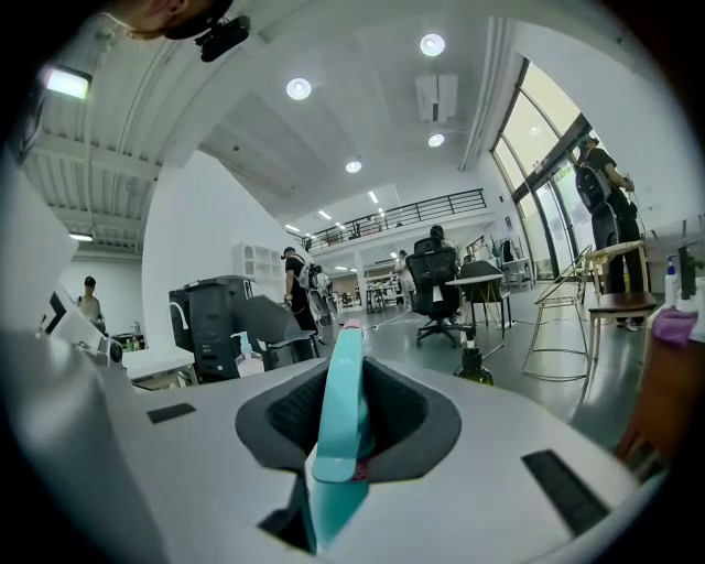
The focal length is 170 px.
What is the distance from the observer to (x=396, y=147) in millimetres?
4979

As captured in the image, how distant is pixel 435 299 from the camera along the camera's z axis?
61.66 inches

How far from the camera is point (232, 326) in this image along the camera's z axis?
1235mm

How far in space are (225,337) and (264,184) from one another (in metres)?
7.358

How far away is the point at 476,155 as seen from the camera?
426.3 cm

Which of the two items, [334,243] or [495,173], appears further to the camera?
[334,243]

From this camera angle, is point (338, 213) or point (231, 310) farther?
point (338, 213)

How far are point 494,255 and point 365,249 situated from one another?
178.32 inches

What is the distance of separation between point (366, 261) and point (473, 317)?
5.672m

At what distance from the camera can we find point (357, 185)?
249.96 inches

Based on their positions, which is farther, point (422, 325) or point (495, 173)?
point (495, 173)

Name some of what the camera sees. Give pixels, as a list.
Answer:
- spray bottle (339, 409)

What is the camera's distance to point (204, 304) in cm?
117.6

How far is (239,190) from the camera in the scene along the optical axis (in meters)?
2.868

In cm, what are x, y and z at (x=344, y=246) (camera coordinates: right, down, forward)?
(-35.1, -132.5, 664.1)

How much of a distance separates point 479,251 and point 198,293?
7.349m

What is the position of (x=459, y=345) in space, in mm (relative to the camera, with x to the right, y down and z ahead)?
(1083, 673, 1454)

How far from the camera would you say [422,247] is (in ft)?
5.571
